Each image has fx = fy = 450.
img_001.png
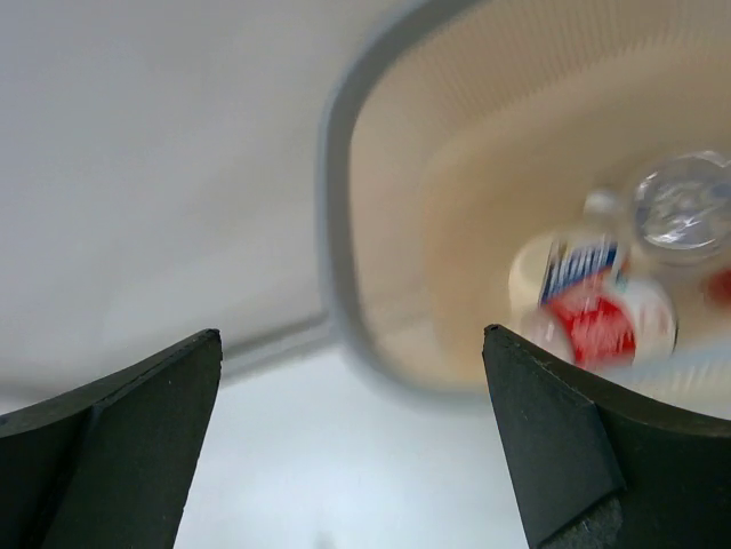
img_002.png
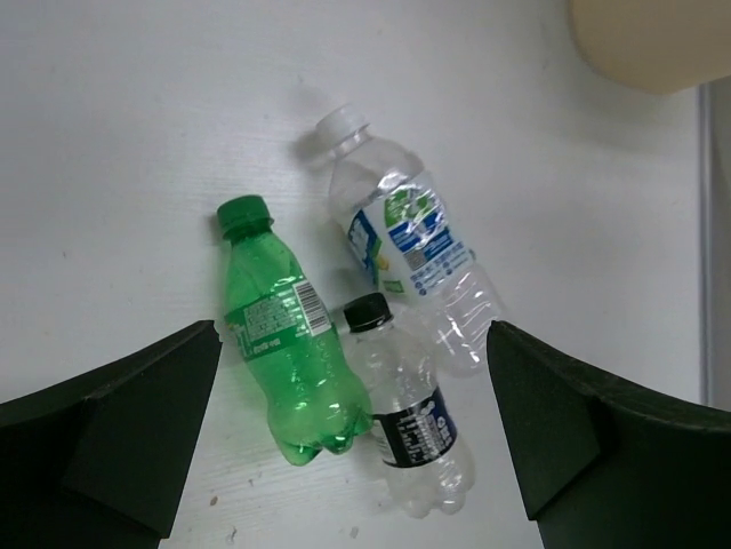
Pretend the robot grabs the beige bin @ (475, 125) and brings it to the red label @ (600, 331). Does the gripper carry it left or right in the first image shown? right
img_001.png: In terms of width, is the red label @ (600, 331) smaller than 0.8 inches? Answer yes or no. no
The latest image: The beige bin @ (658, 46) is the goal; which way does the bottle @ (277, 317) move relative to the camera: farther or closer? farther
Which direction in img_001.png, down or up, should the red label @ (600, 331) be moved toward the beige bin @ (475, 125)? up
